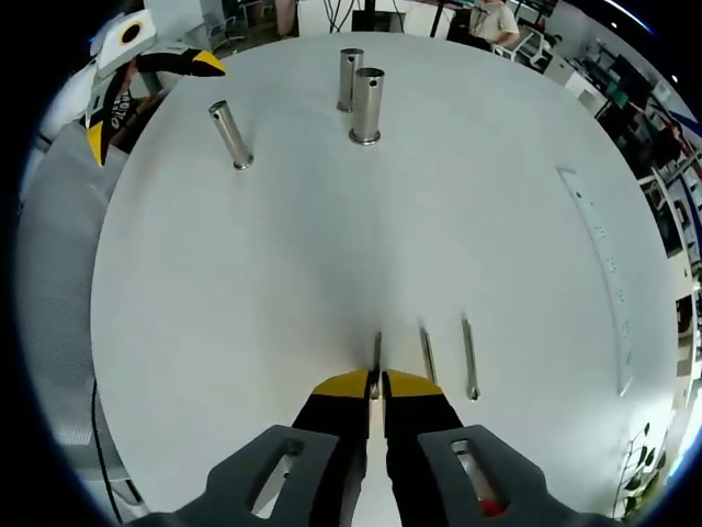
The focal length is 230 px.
I'd like to know which is nearer the camera: point <292, 83> or point <251, 355>. Answer in a sentence.
Point <251, 355> is nearer.
Less than 10 cm between the lens and point <463, 205>? Write 1 for yes and 0 for no.
0
In three-dimensional space, how far apart are point <225, 328> and point <324, 320>? Tell me briefly.
About 6.4 cm, straight-line.
Distance between point <378, 70> and point <327, 314> please
Tell me briefly.
~16.5 cm
